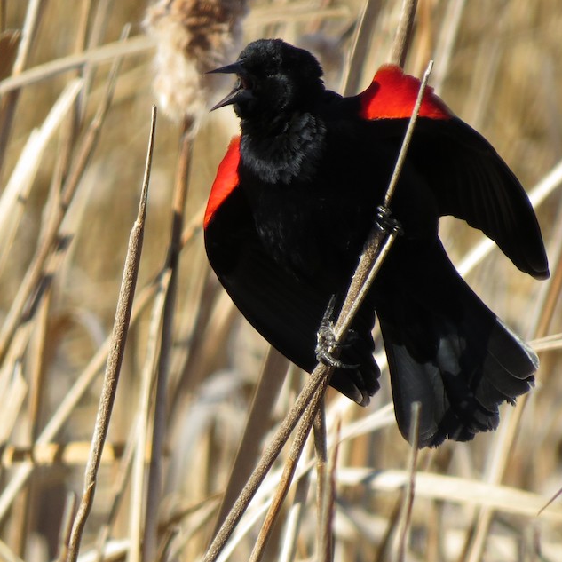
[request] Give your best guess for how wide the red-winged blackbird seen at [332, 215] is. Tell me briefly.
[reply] Around 140 mm, I'd say.
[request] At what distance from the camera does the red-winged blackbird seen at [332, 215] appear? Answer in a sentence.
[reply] I'd estimate 705 mm.
